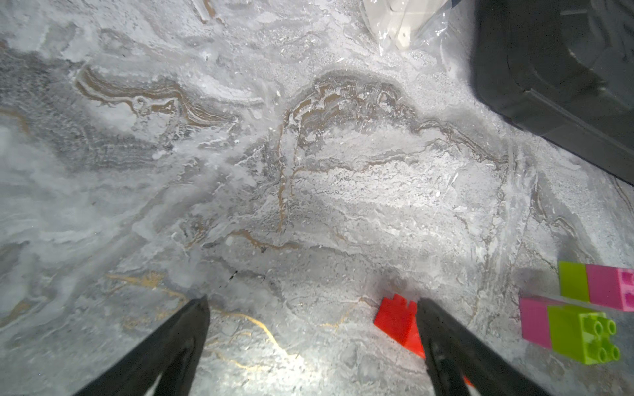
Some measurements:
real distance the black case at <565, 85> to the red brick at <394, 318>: 20.5 cm.
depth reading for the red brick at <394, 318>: 14.2 cm.
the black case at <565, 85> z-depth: 16.6 cm.
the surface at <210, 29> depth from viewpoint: 15.2 cm.
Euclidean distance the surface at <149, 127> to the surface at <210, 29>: 7.6 cm.
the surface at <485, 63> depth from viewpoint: 20.0 cm.
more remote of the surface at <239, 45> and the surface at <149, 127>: The surface at <239, 45>.
